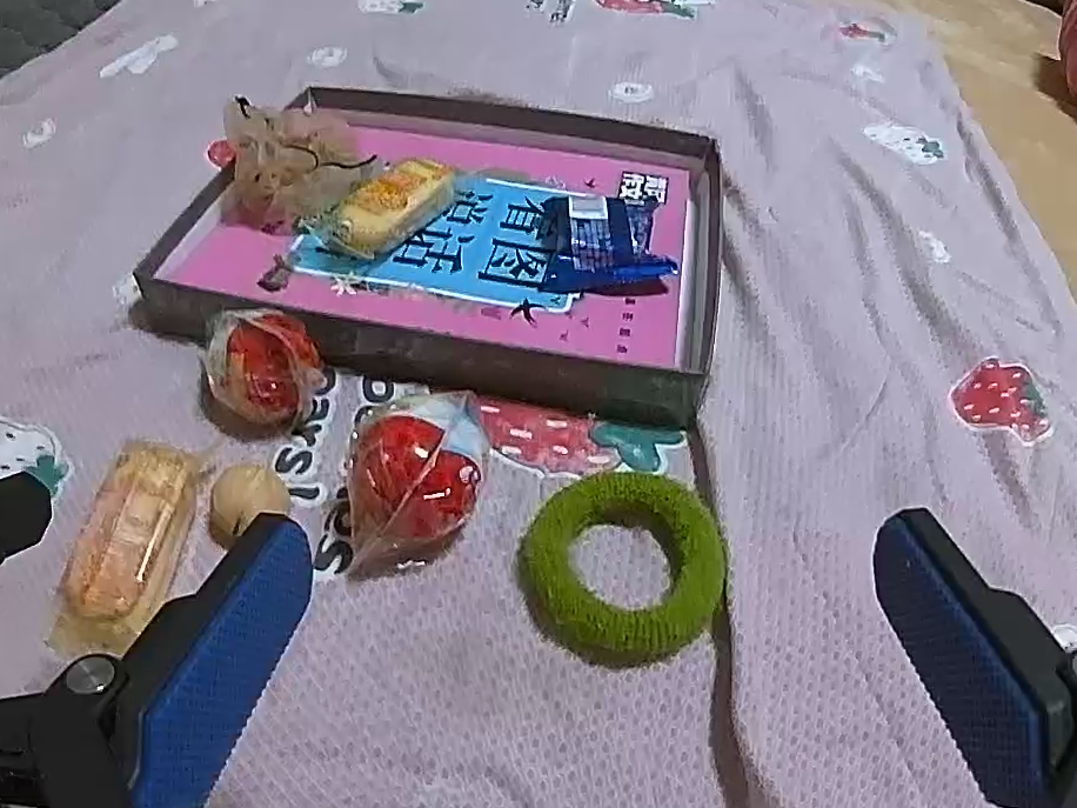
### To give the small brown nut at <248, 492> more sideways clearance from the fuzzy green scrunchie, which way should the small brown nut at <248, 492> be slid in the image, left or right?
left

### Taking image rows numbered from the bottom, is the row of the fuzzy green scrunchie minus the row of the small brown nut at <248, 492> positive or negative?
negative

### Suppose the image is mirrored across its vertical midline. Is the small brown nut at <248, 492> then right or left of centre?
right

